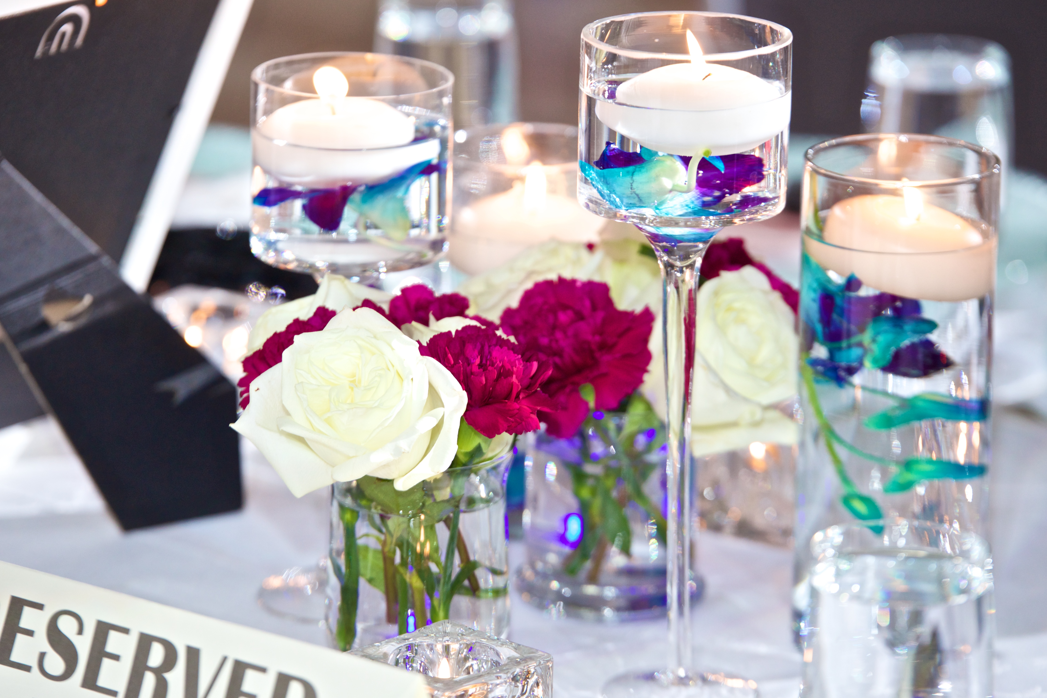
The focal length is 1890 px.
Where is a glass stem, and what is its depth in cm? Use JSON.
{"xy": [680, 429], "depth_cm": 82.0}
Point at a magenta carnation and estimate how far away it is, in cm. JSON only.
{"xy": [579, 346], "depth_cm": 83.2}
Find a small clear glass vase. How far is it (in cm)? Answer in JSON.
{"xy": [597, 521], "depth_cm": 92.0}
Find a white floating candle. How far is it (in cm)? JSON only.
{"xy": [696, 108], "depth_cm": 74.1}
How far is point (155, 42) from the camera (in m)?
0.951
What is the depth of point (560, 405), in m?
0.833
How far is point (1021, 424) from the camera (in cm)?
114.3
